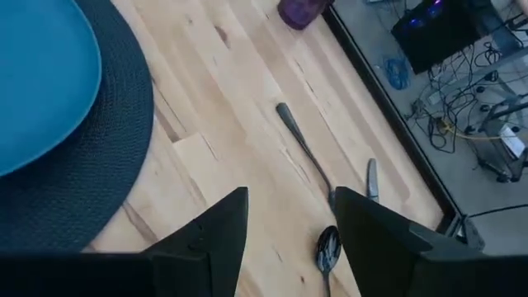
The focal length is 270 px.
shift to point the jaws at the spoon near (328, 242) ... Right by 6.5 centimeters, down by 16.1 centimeters
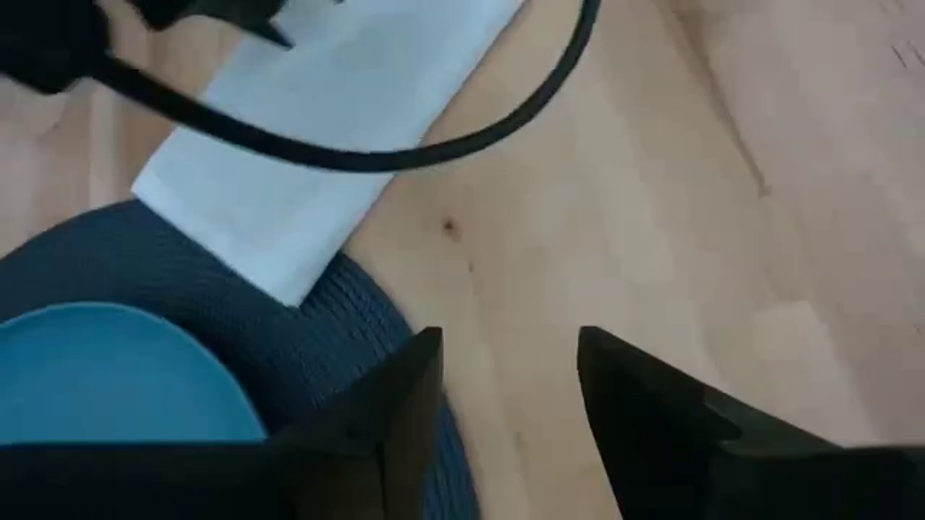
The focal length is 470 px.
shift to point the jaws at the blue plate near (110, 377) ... Left by 19.4 centimeters, down by 8.4 centimeters
